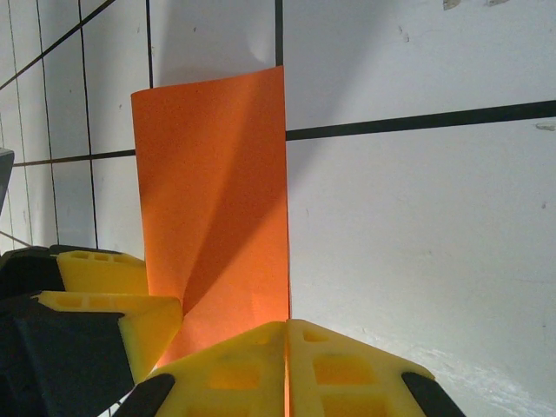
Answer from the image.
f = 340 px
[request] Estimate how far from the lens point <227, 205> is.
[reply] 16.1 cm.
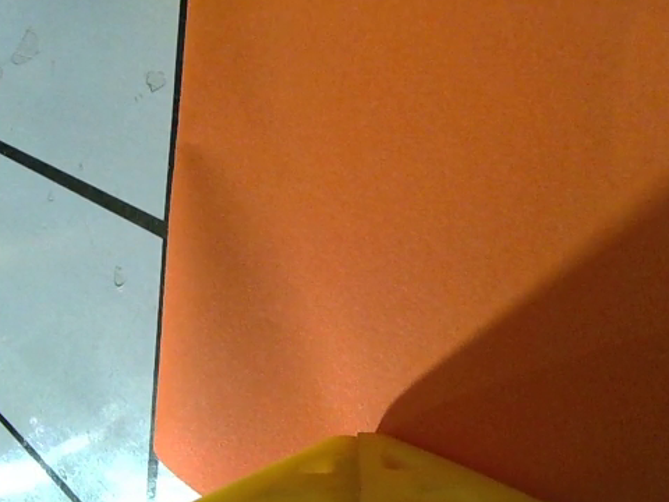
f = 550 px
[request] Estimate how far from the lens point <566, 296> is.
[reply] 6.8 cm.
